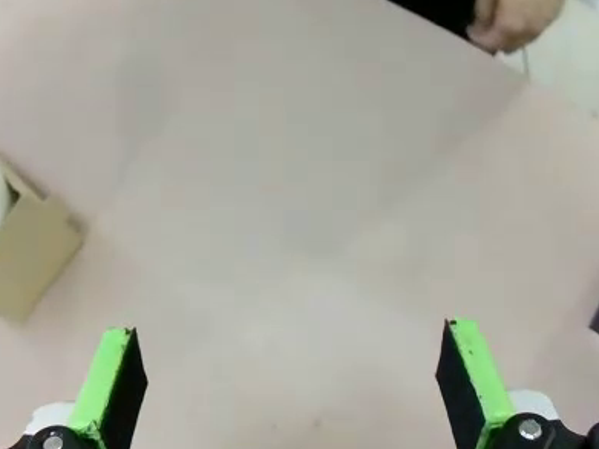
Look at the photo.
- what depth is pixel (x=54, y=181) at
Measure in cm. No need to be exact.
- Somewhere near 41 cm.
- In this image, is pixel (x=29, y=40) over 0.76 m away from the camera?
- no
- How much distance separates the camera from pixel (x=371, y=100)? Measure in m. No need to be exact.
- Around 0.41 m.
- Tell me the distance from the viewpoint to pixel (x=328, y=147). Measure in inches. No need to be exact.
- Somewhere near 16 in.
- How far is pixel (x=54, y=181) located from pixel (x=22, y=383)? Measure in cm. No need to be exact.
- ~16 cm
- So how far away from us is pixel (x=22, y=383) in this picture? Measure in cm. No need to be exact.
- Pixel (x=22, y=383) sits about 35 cm away.
